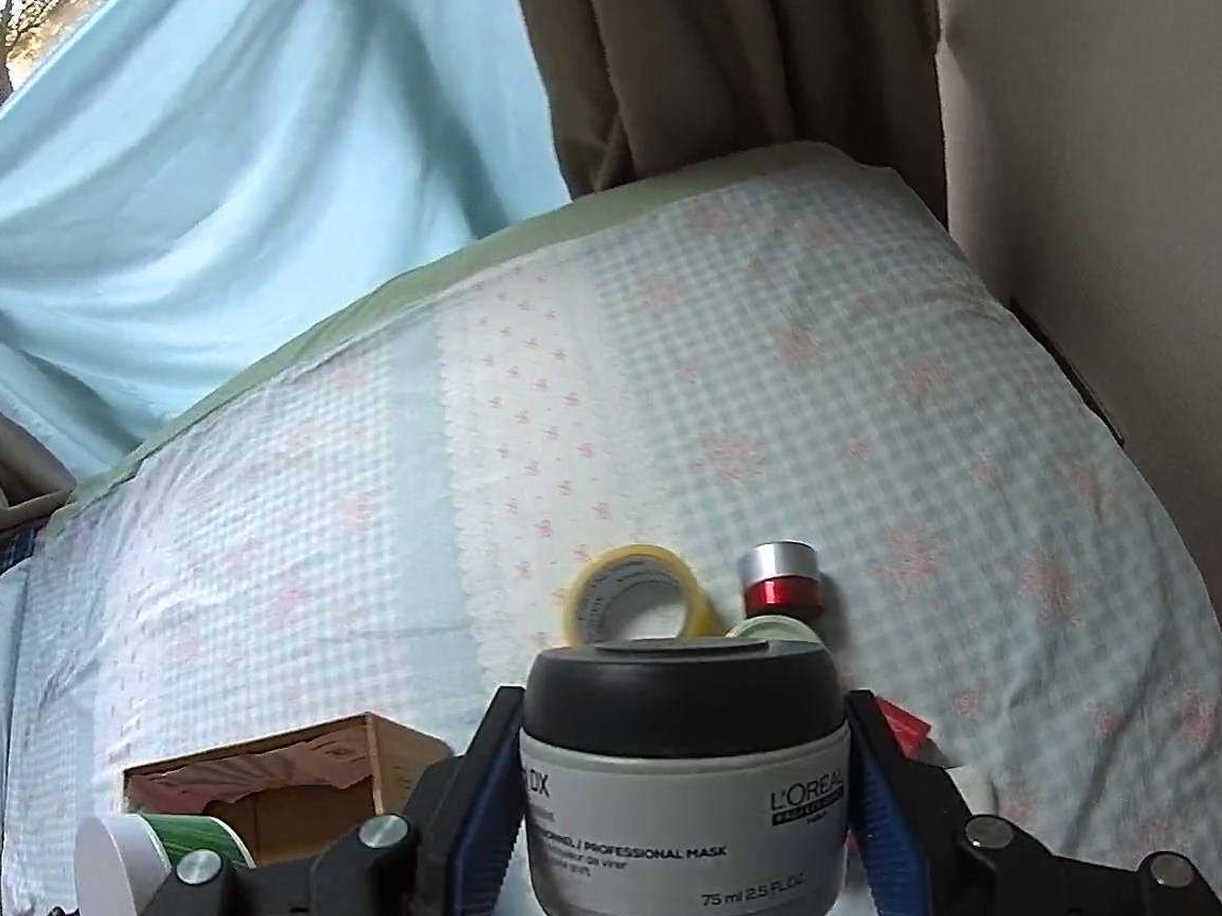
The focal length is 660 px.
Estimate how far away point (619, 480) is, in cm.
52.3
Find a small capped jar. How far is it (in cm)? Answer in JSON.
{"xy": [784, 582], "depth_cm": 40.7}
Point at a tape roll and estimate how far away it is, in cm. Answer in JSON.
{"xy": [635, 595], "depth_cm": 48.0}
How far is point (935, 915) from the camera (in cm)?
6.4
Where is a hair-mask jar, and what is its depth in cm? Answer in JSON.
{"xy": [686, 792], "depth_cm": 8.2}
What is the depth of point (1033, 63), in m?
0.47
